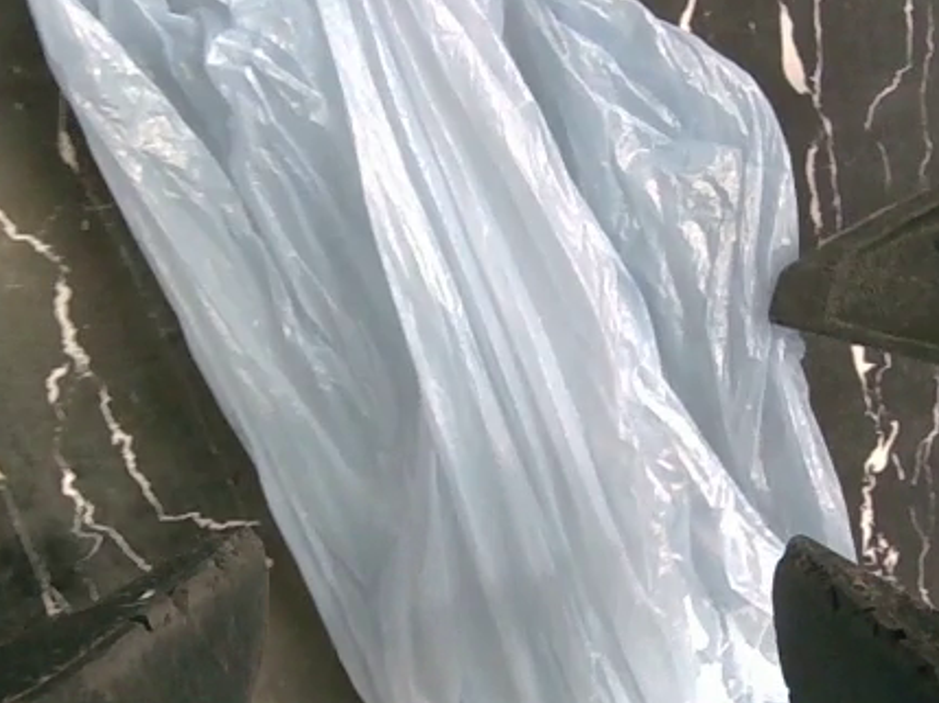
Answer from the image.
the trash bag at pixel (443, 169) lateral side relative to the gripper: Left.
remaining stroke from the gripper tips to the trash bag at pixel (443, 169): 59 mm.
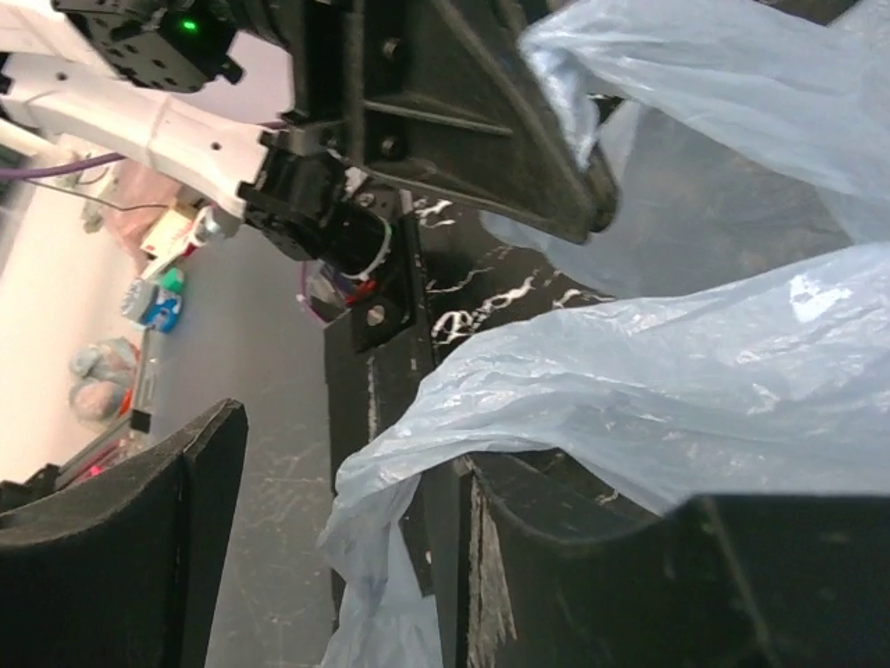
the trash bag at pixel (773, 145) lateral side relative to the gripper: Right.
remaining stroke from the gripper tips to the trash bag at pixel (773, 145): 65 mm.
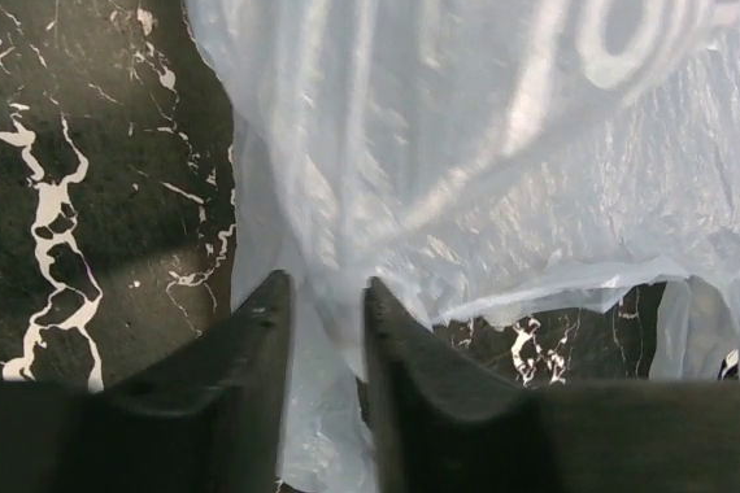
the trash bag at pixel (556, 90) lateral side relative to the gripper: Right.
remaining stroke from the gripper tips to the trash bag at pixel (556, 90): 122 mm.
